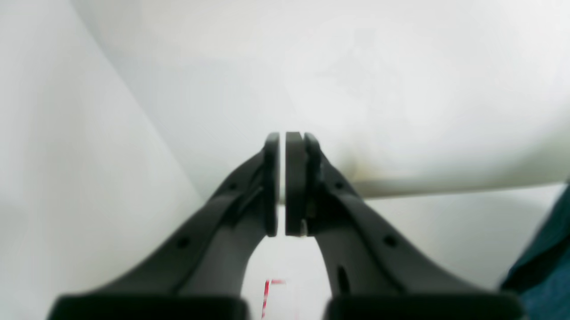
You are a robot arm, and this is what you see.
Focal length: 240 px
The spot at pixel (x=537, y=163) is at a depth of 61 cm.
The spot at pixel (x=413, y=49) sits 47 cm from the camera.
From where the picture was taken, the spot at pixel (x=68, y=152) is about 45 cm away.
